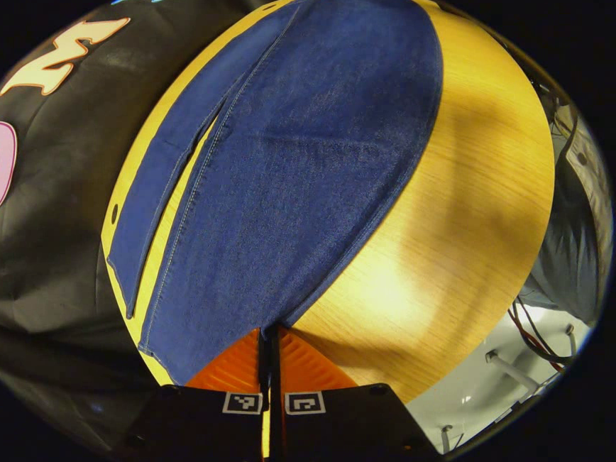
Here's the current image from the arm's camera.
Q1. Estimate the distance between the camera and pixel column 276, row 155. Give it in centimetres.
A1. 17.4

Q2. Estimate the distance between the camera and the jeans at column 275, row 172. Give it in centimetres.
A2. 17.2

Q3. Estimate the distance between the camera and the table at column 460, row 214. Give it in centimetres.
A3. 10.7

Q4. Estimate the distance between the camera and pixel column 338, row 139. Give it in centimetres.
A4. 14.9

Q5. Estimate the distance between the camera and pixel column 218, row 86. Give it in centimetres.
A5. 25.6

